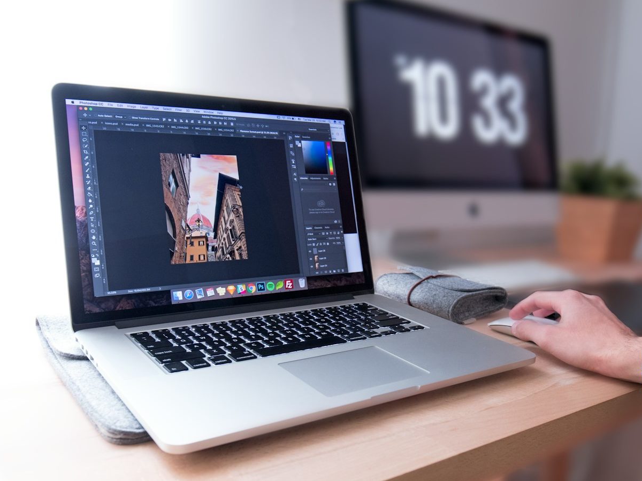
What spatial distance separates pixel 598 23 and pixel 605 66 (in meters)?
0.14

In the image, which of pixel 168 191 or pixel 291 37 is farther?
pixel 291 37

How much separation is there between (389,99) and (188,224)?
623 mm

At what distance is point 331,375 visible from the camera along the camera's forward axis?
481 millimetres

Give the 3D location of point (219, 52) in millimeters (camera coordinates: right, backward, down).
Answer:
(-180, -1016, -335)

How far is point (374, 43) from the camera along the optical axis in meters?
1.08

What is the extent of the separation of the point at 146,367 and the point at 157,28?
0.66m

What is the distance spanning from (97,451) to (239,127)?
39 cm

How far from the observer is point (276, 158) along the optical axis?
27.1 inches

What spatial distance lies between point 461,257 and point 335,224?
0.63 m

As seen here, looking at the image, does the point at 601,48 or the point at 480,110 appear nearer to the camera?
the point at 480,110

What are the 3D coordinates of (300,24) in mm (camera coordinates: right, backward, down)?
(-40, -1125, -429)

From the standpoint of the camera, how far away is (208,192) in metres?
0.63

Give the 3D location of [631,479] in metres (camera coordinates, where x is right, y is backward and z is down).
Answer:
(0.84, -1.50, 0.64)

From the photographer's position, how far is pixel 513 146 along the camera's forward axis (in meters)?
1.34

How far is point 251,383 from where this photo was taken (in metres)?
0.45

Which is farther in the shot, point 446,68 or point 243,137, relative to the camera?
point 446,68

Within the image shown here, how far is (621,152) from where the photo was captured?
1.87 meters

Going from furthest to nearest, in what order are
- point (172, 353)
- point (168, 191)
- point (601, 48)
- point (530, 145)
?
point (601, 48)
point (530, 145)
point (168, 191)
point (172, 353)

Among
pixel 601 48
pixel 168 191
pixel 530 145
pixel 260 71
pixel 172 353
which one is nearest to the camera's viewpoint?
pixel 172 353

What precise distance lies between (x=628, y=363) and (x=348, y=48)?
739 millimetres

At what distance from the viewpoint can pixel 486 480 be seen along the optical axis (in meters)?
0.43

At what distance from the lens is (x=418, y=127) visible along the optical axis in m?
1.15
